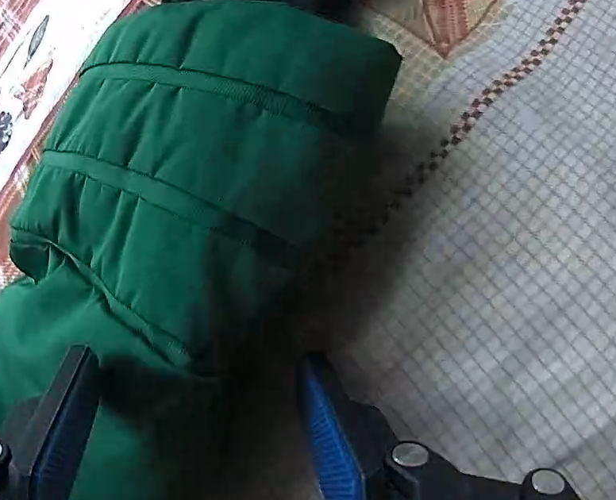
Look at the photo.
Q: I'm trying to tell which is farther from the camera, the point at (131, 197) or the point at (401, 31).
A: the point at (401, 31)
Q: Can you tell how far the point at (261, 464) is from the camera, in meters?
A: 0.130 m
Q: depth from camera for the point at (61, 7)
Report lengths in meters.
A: 0.277 m
